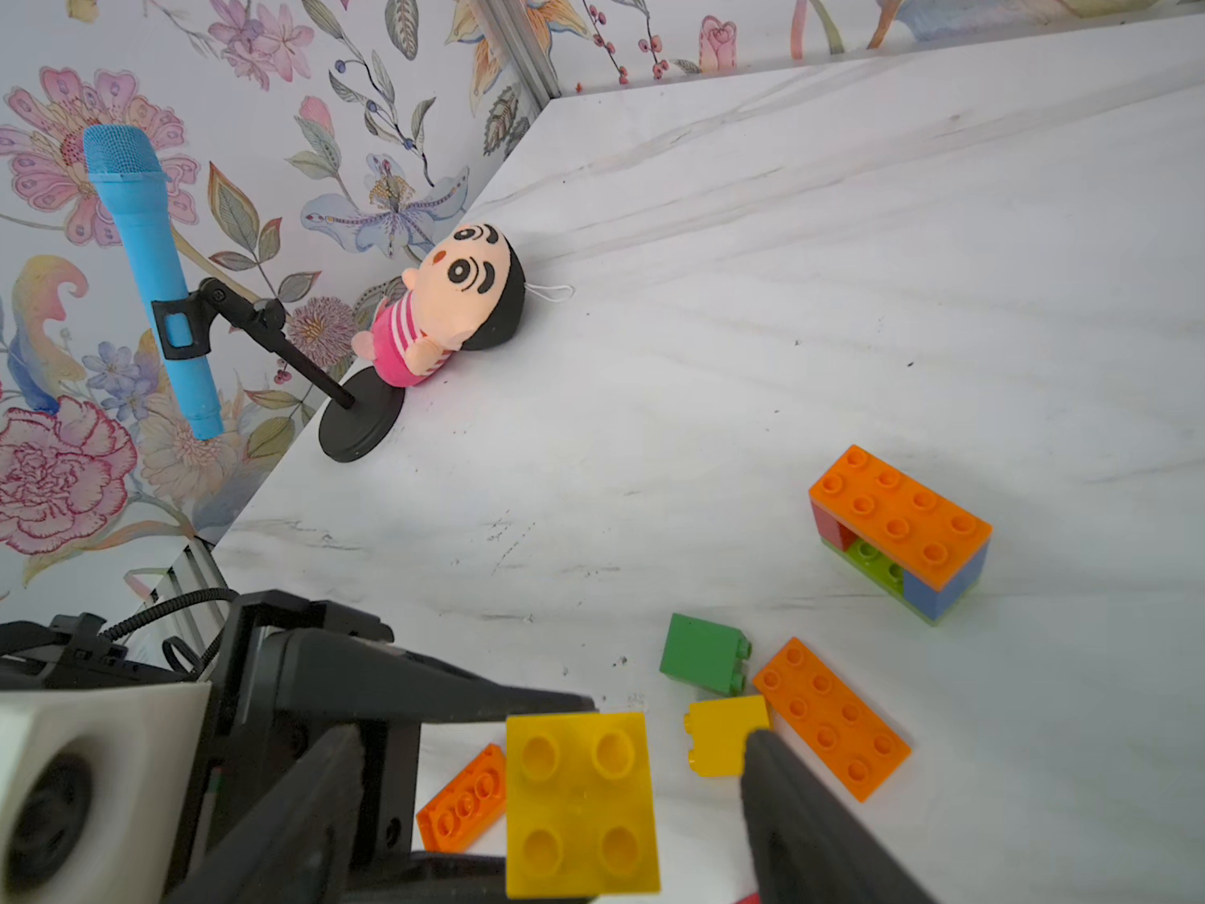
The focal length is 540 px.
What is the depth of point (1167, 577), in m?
0.226
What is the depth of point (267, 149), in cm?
60.1
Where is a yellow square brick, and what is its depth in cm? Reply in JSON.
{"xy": [579, 775], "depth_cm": 11.0}
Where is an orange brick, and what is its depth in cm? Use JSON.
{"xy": [848, 735], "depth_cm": 24.6}
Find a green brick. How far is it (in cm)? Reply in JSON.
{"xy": [708, 651], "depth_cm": 28.9}
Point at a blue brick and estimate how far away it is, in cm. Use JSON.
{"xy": [923, 597], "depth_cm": 23.8}
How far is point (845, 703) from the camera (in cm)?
24.9
